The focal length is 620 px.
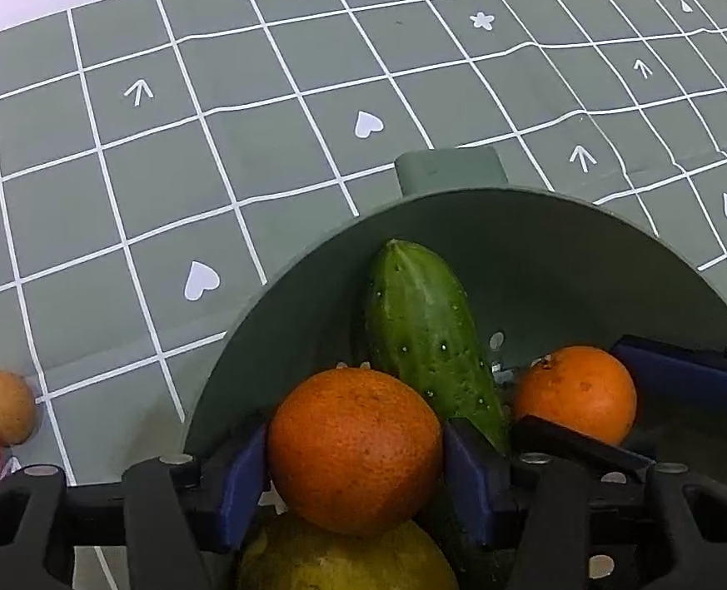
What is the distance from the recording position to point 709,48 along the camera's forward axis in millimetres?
364

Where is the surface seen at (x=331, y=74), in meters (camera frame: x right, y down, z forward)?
(-0.015, -0.106, 0.286)

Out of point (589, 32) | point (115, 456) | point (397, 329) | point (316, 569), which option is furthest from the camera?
point (589, 32)

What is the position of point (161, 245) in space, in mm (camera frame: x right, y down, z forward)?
(-81, -19, 238)

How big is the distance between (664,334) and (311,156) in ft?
0.534

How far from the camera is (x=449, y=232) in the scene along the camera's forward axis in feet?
0.612

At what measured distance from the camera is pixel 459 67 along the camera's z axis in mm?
303

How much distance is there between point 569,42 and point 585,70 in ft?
0.071

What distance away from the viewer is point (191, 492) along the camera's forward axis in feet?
0.337

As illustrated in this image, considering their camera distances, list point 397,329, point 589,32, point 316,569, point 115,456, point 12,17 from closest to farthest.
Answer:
point 316,569 → point 397,329 → point 115,456 → point 12,17 → point 589,32

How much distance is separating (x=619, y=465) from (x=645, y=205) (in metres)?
0.187

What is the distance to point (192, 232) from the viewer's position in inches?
9.55

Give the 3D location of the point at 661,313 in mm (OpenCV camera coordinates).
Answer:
(105, 7, 202)

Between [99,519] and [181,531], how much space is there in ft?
0.068

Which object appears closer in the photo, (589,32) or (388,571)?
(388,571)

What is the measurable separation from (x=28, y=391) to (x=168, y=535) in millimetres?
150

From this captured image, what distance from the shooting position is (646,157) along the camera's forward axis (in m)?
0.307

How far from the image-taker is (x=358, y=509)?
132 mm

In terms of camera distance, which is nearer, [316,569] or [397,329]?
[316,569]

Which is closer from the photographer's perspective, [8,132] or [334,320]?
[334,320]

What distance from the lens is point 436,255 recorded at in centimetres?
19.1

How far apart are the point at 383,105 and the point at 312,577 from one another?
0.701 ft

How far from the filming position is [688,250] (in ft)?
0.950
